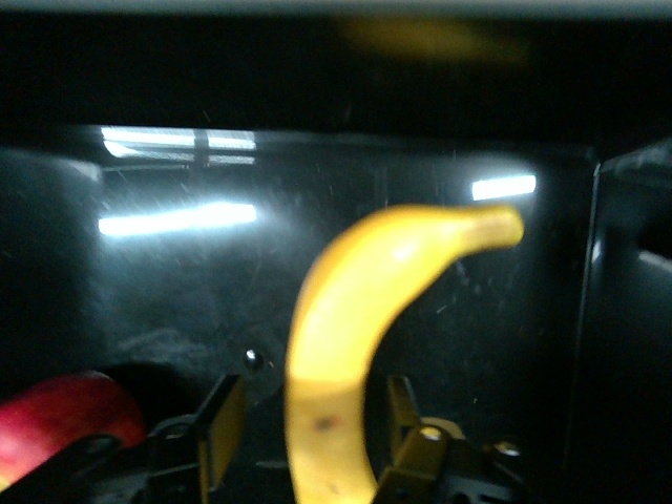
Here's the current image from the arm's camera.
The apple seen at (66, 408) is positioned to the gripper's left.
The camera is separated from the apple seen at (66, 408) by 15.9 centimeters.
The left-right offset of the banana seen at (393, 254) with respect to the end effector is 3.0 centimeters to the right.
The range from the camera to the banana seen at (393, 254) is 14.8 centimeters.
